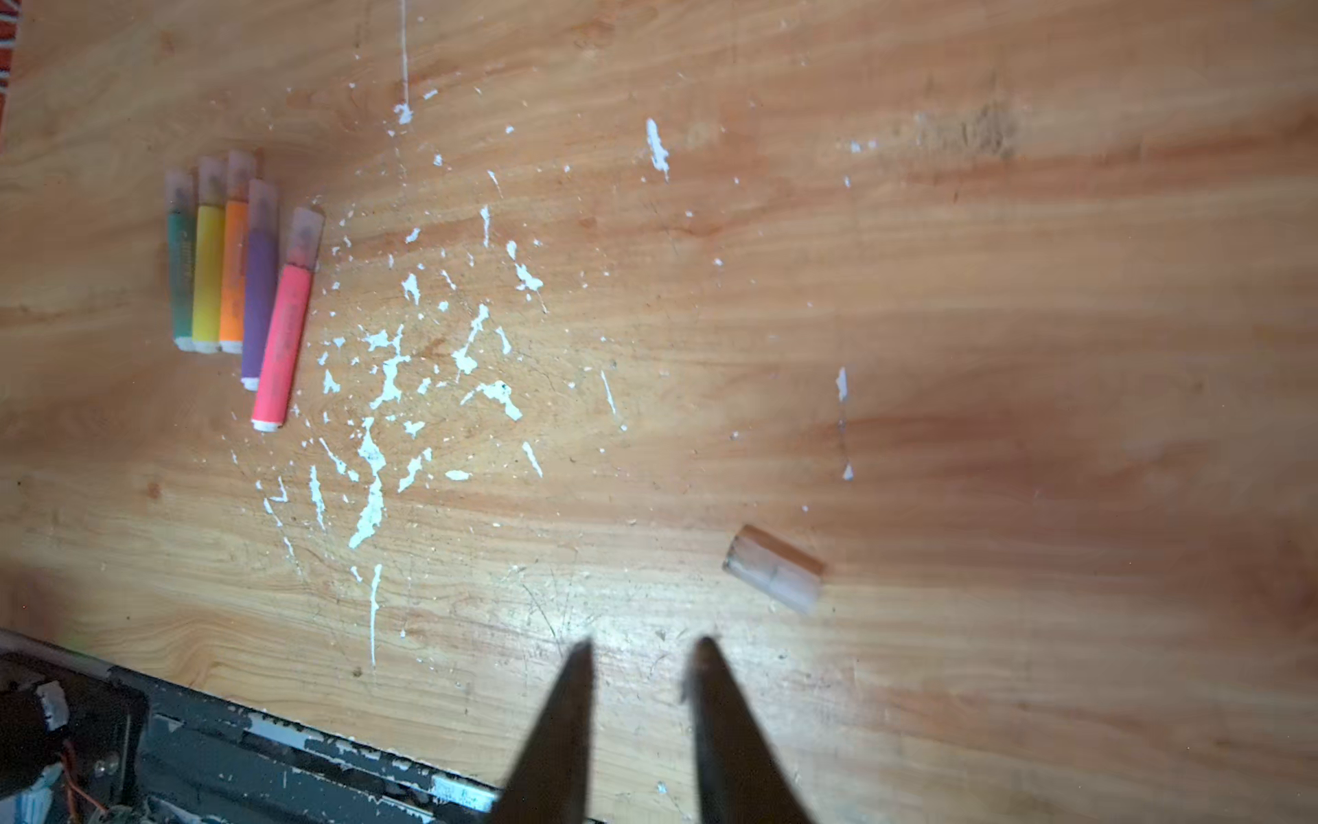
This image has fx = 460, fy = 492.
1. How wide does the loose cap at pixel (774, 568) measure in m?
about 0.023 m
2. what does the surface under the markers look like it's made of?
Wood or wood-look laminate
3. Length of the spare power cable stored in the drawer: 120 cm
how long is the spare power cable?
120 cm
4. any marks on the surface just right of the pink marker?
Yes, there are scattered pale, irregular chips and scratches there.
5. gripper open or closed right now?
It's open, with a gap between the two fingertips.
